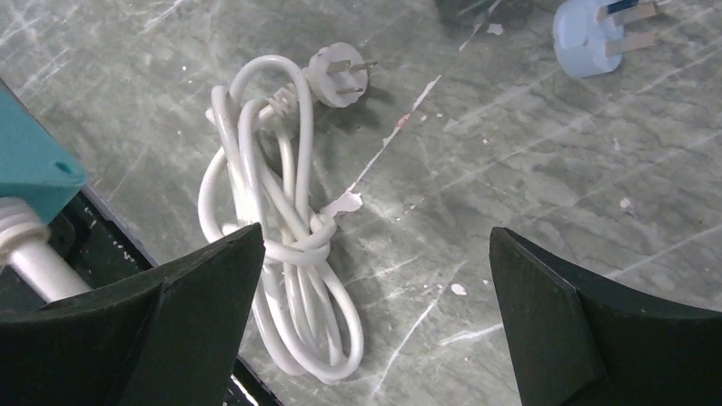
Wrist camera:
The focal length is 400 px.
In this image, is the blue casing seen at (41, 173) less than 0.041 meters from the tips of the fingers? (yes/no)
No
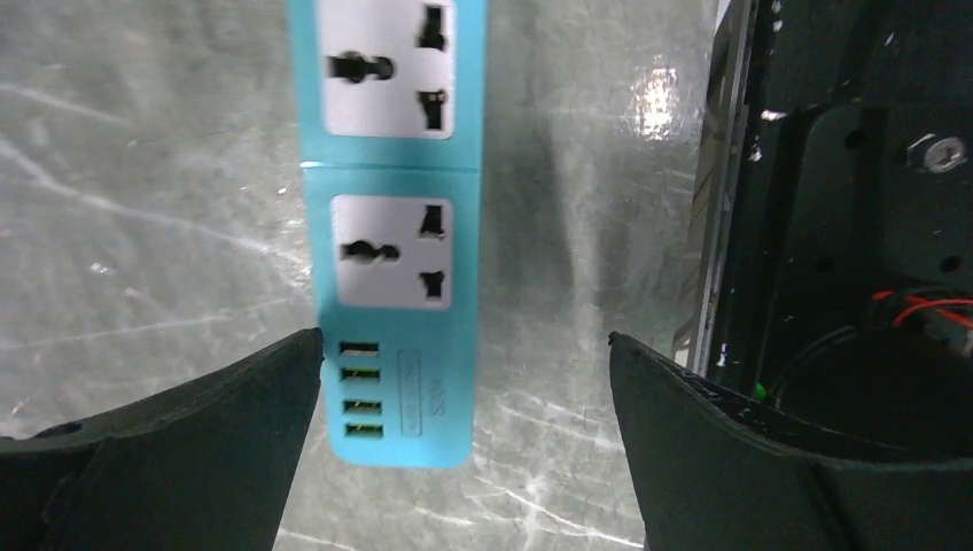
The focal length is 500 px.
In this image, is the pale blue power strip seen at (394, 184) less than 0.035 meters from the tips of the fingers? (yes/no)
No
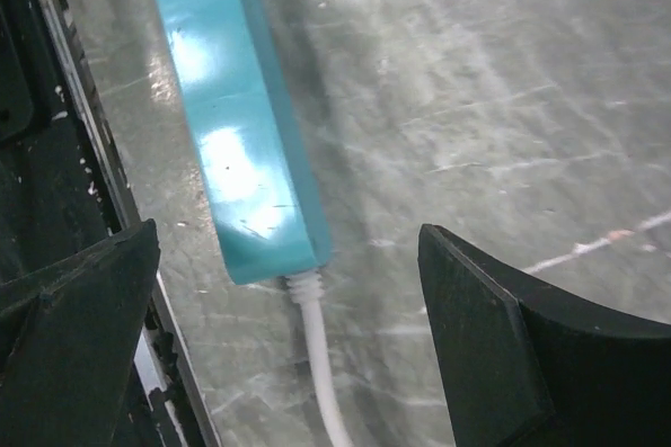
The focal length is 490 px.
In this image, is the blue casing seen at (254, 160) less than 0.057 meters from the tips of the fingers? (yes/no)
Yes
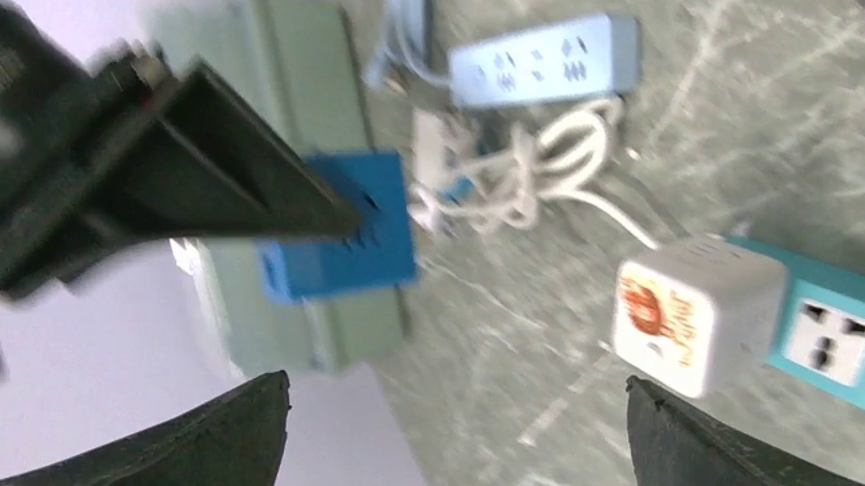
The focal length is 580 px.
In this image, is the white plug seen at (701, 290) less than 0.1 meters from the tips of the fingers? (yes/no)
No
